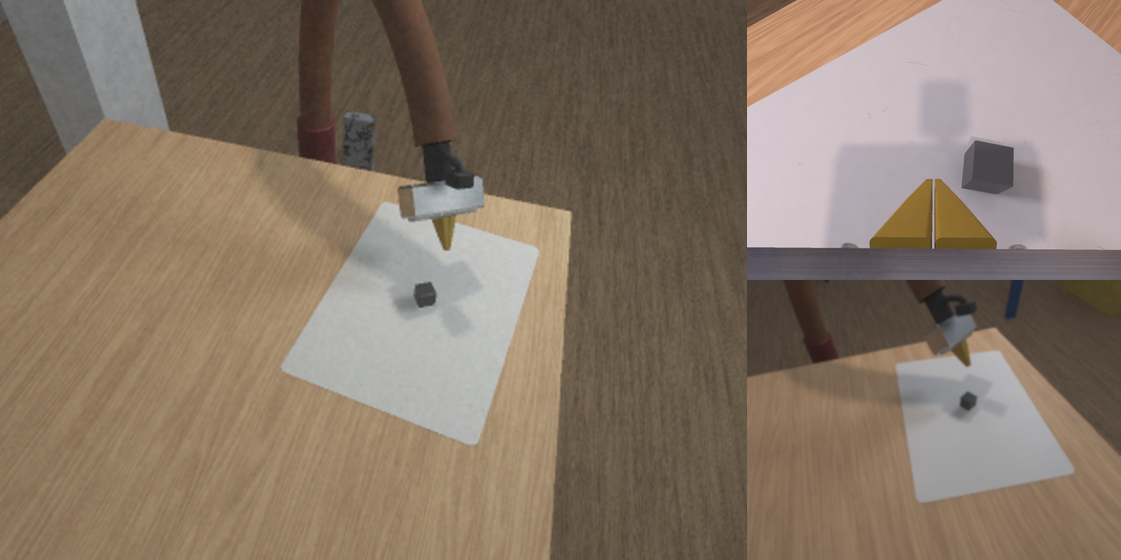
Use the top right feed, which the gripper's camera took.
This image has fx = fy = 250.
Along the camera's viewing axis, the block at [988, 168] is 18 cm out.
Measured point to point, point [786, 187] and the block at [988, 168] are 15 cm apart.
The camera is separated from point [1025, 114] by 24 cm.
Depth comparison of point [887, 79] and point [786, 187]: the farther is point [887, 79].
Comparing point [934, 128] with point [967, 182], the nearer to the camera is point [967, 182].
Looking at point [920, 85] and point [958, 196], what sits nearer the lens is point [958, 196].
